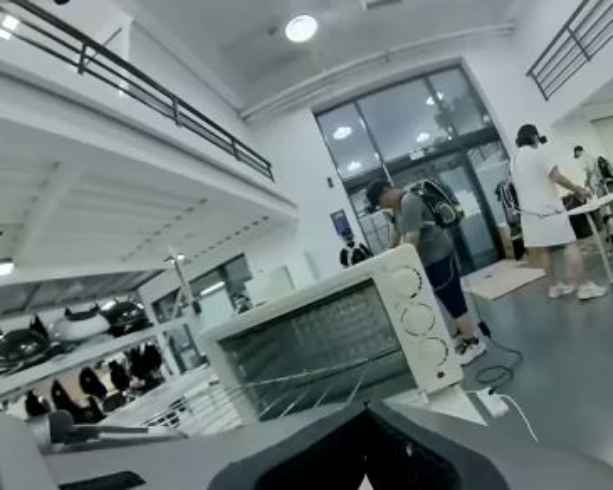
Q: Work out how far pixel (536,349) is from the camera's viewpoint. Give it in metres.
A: 1.17m
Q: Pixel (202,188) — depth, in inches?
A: 106in
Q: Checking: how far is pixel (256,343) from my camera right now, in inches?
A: 22in
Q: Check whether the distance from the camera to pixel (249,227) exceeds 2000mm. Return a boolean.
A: true
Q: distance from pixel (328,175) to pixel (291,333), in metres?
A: 4.37m
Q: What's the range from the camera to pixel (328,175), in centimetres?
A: 473cm
